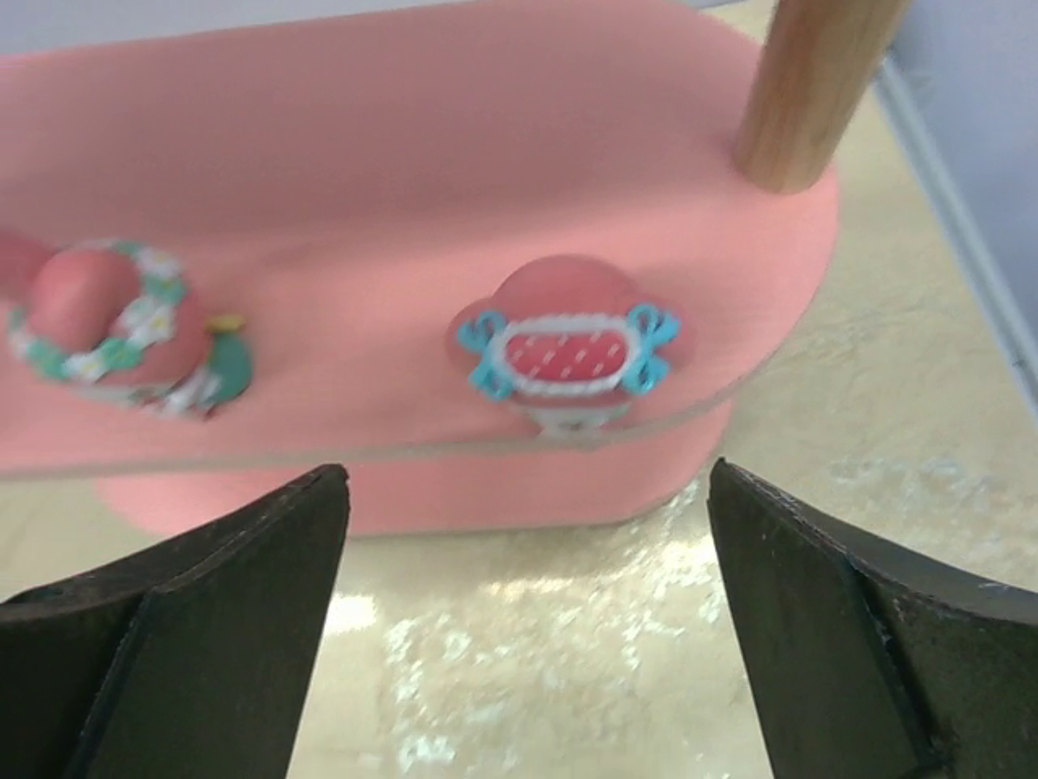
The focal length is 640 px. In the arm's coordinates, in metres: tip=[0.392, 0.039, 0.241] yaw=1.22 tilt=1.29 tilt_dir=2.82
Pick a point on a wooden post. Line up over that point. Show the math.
Wooden post: pixel (827, 44)
Going straight down, the gripper lands at: (574, 591)
Gap right in the image ~ 0.077 m
Gap up in the image ~ 0.097 m
Image right, in the arm's axes = (cos(yaw), sin(yaw)) = (cos(1.22), sin(1.22)) = (0.344, 0.939)
Image up, in the arm's axes = (-sin(yaw), cos(yaw)) = (-0.939, 0.344)
Move = gap right * image right + gap up * image up = 0.077 * (0.344, 0.939) + 0.097 * (-0.939, 0.344) = (-0.065, 0.106) m
Target = tip + move = (0.392, 0.039) + (-0.065, 0.106) = (0.327, 0.145) m
Distance to move = sqrt((-0.065)**2 + 0.106**2) = 0.124 m
Lined up before moving (within 0.02 m)? 0.124 >= 0.02, so no
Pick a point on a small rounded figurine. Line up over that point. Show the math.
Small rounded figurine: pixel (109, 323)
Going straight down, the gripper lands at: (574, 591)
Gap right in the image ~ -0.097 m
Gap up in the image ~ 0.033 m
Image right, in the arm's axes = (cos(yaw), sin(yaw)) = (cos(1.22), sin(1.22)) = (0.344, 0.939)
Image up, in the arm's axes = (-sin(yaw), cos(yaw)) = (-0.939, 0.344)
Move = gap right * image right + gap up * image up = -0.097 * (0.344, 0.939) + 0.033 * (-0.939, 0.344) = (-0.064, -0.080) m
Target = tip + move = (0.392, 0.039) + (-0.064, -0.080) = (0.328, -0.041) m
Distance to move = sqrt((-0.064)**2 + (-0.080)**2) = 0.102 m
Lined up before moving (within 0.02 m)? 0.102 >= 0.02, so no
